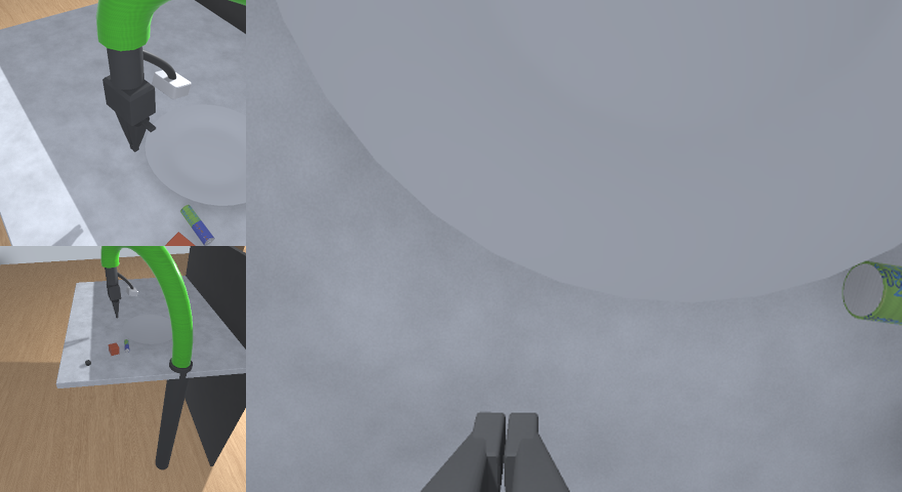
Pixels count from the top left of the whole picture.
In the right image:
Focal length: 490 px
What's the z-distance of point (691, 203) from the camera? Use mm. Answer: 166 millimeters
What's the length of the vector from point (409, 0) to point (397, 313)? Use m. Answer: 0.105 meters
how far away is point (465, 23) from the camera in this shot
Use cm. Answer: 15.0 centimeters
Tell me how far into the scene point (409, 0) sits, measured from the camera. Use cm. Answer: 14.3 centimeters
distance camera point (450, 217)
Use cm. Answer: 15.0 centimeters
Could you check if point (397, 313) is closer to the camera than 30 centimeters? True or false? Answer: True
